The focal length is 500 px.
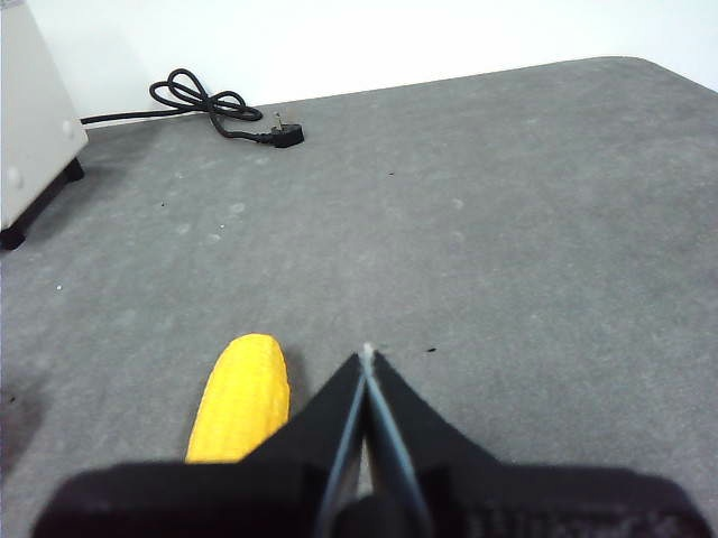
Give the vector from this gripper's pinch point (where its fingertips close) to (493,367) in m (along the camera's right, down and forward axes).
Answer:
(0.069, 0.029, 0.145)

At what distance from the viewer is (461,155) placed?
510mm

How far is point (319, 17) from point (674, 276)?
54.7 cm

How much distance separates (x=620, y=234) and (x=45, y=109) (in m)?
0.54

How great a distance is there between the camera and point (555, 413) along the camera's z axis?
9.84 inches

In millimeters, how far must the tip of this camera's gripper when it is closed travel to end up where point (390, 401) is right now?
34

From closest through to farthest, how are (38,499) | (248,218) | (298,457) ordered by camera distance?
(298,457) < (38,499) < (248,218)

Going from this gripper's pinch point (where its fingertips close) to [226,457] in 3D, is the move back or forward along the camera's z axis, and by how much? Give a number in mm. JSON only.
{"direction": "forward", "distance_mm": 63}

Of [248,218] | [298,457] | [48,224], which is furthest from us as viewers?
[48,224]

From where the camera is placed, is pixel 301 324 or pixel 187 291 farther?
pixel 187 291

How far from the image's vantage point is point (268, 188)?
1.635 ft

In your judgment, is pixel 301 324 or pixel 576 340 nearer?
pixel 576 340

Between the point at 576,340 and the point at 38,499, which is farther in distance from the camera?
the point at 576,340

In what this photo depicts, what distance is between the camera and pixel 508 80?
2.265ft

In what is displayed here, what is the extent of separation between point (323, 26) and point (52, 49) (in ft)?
1.16

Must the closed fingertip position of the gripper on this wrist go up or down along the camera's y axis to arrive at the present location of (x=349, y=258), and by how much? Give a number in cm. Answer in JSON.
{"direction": "up", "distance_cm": 3.3}

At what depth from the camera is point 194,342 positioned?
32.2 centimetres

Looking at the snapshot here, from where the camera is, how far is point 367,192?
46.8cm

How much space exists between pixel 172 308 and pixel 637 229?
0.34m

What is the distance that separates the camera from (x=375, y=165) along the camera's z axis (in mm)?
516

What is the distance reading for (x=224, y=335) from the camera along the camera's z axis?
32.4 cm

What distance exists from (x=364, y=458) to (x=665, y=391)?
0.15 metres

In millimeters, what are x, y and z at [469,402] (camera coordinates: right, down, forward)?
(52, 70, 261)

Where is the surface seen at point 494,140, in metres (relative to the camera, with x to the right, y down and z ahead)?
(0.132, -0.133, 0.530)

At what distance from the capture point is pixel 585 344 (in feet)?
0.94

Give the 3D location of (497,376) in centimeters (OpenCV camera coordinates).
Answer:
(7.0, 5.9, 27.3)

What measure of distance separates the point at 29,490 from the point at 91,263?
0.696 ft
